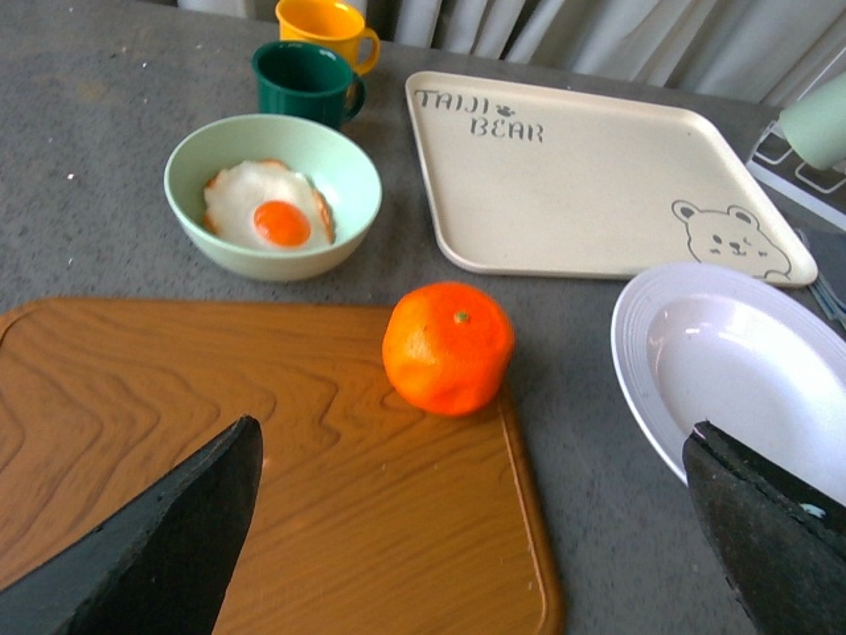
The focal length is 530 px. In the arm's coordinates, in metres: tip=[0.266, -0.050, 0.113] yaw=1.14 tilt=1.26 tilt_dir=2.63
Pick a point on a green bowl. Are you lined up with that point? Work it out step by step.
Green bowl: at (315, 151)
Where the gripper would land, going straight down: (340, 633)
Error right in the image ≈ -0.057 m
Error up in the image ≈ 0.289 m
Image right, in the arm's axes = (cos(yaw), sin(yaw)) = (cos(1.14), sin(1.14)) = (0.418, 0.909)
Image up, in the arm's axes = (-sin(yaw), cos(yaw)) = (-0.909, 0.418)
Move = error right × image right + error up × image up = -0.057 × (0.418, 0.909) + 0.289 × (-0.909, 0.418) = (-0.287, 0.069) m
Target = tip + move = (0.266, -0.050) + (-0.287, 0.069) = (-0.021, 0.019) m
Length of the move = √((-0.287)² + 0.069²) = 0.295 m
Lined up (within 0.02 m)? 0.295 ≥ 0.02, so no
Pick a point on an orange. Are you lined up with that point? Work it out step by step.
Orange: at (447, 344)
Where the gripper would land, going straight down: (340, 633)
Error right in the image ≈ 0.032 m
Error up in the image ≈ 0.118 m
Image right, in the arm's axes = (cos(yaw), sin(yaw)) = (cos(1.14), sin(1.14)) = (0.418, 0.909)
Image up, in the arm's axes = (-sin(yaw), cos(yaw)) = (-0.909, 0.418)
Move = error right × image right + error up × image up = 0.032 × (0.418, 0.909) + 0.118 × (-0.909, 0.418) = (-0.094, 0.078) m
Target = tip + move = (0.266, -0.050) + (-0.094, 0.078) = (0.172, 0.028) m
Length of the move = √((-0.094)² + 0.078²) = 0.122 m
Lined up (within 0.02 m)? 0.122 ≥ 0.02, so no
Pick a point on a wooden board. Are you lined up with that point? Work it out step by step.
Wooden board: at (398, 523)
Where the gripper would land, going straight down: (340, 633)
Error right in the image ≈ 0.024 m
Error up in the image ≈ 0.049 m
Image right, in the arm's axes = (cos(yaw), sin(yaw)) = (cos(1.14), sin(1.14)) = (0.418, 0.909)
Image up, in the arm's axes = (-sin(yaw), cos(yaw)) = (-0.909, 0.418)
Move = error right × image right + error up × image up = 0.024 × (0.418, 0.909) + 0.049 × (-0.909, 0.418) = (-0.035, 0.042) m
Target = tip + move = (0.266, -0.050) + (-0.035, 0.042) = (0.231, -0.008) m
Length of the move = √((-0.035)² + 0.042²) = 0.055 m
Lined up (within 0.02 m)? 0.055 ≥ 0.02, so no
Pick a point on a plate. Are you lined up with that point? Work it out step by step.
Plate: at (550, 181)
Where the gripper would land, going straight down: (340, 633)
Error right in the image ≈ 0.148 m
Error up in the image ≈ 0.364 m
Image right, in the arm's axes = (cos(yaw), sin(yaw)) = (cos(1.14), sin(1.14)) = (0.418, 0.909)
Image up, in the arm's axes = (-sin(yaw), cos(yaw)) = (-0.909, 0.418)
Move = error right × image right + error up × image up = 0.148 × (0.418, 0.909) + 0.364 × (-0.909, 0.418) = (-0.269, 0.287) m
Target = tip + move = (0.266, -0.050) + (-0.269, 0.287) = (-0.003, 0.237) m
Length of the move = √((-0.269)² + 0.287²) = 0.393 m
Lined up (within 0.02 m)? 0.393 ≥ 0.02, so no
